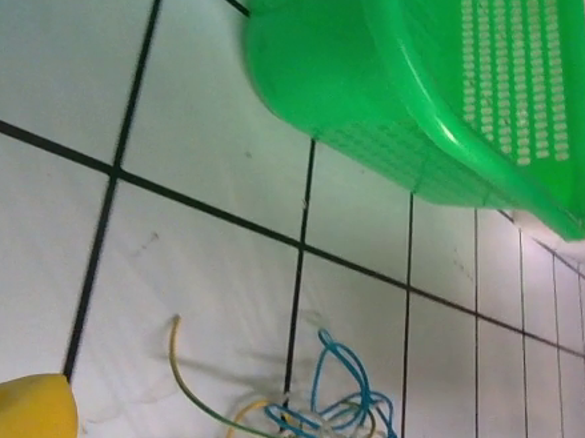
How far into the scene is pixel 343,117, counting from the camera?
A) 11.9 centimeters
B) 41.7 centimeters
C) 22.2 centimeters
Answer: C
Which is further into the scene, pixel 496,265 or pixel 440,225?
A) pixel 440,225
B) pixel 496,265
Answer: B
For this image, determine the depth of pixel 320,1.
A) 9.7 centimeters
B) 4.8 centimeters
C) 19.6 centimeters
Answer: C
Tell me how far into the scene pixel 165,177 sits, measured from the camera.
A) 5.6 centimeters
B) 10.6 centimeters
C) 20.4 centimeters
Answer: C
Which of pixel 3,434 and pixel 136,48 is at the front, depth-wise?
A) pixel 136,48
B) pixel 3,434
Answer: B
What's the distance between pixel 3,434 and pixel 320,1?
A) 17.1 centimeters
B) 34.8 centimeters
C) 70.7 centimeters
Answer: A
